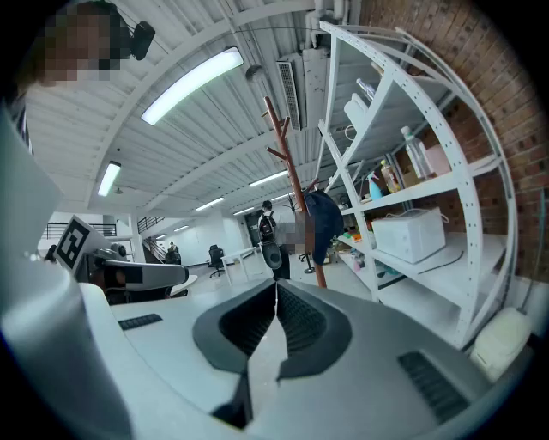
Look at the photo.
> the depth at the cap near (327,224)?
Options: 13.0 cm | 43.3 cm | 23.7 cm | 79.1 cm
43.3 cm
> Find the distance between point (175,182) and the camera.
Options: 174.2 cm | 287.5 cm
287.5 cm
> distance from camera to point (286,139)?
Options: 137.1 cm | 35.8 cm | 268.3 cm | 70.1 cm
268.3 cm
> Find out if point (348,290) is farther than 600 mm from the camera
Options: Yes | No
Yes
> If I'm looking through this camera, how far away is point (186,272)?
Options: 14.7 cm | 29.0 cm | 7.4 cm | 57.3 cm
14.7 cm
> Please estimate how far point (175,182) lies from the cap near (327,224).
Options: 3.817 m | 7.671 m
3.817 m
